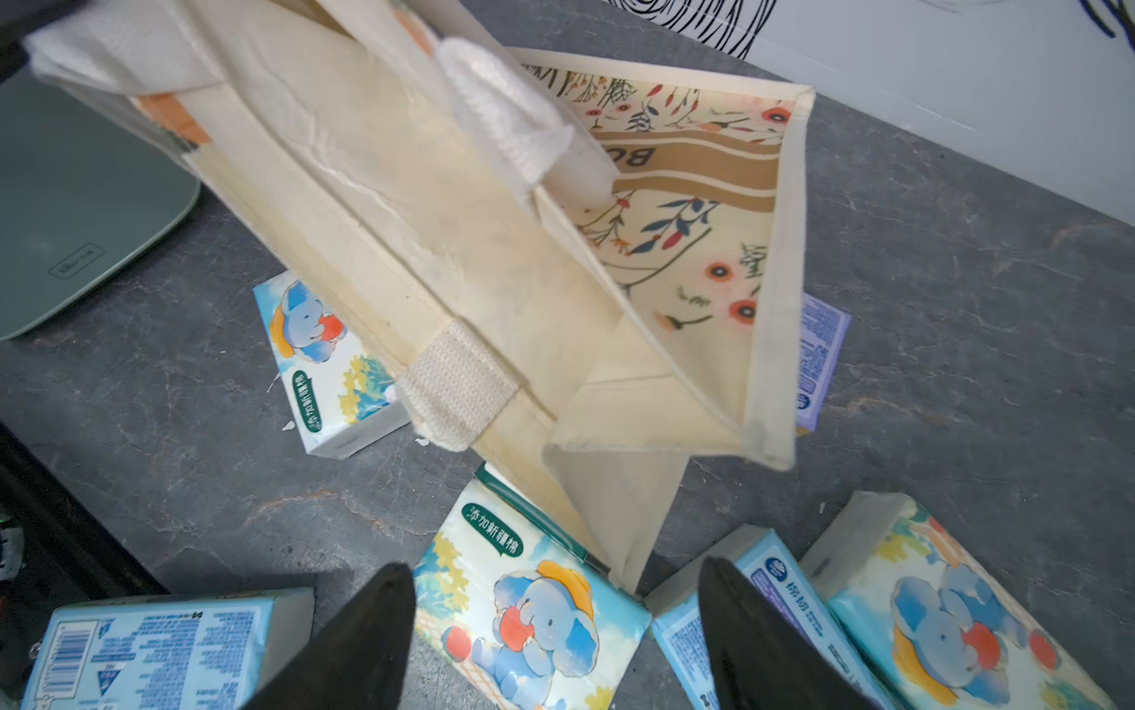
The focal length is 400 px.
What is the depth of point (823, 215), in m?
0.390
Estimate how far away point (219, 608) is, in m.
0.239
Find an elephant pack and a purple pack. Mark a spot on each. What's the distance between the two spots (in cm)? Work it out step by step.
Elephant pack: pixel (527, 607), depth ≈ 24.2 cm
Purple pack: pixel (820, 356), depth ≈ 28.2 cm
Difference in the image plane ≈ 25.0 cm
Depth difference = 28.2 - 24.2 = 4.0 cm
Straight-line distance = √(difference in the image plane² + depth difference²) = √(25.0² + 4.0²) = 25.3 cm
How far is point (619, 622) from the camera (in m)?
0.237
